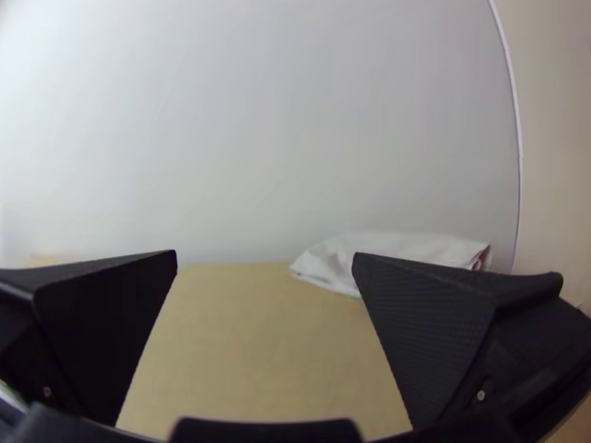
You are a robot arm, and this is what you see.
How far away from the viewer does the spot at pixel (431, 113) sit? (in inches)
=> 21.2 in
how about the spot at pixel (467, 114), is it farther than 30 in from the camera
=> no
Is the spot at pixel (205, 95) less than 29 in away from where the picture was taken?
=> yes
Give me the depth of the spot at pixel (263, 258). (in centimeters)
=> 62.7 cm
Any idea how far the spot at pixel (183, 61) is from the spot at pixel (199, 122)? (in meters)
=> 0.154 m
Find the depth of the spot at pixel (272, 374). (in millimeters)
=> 275 mm
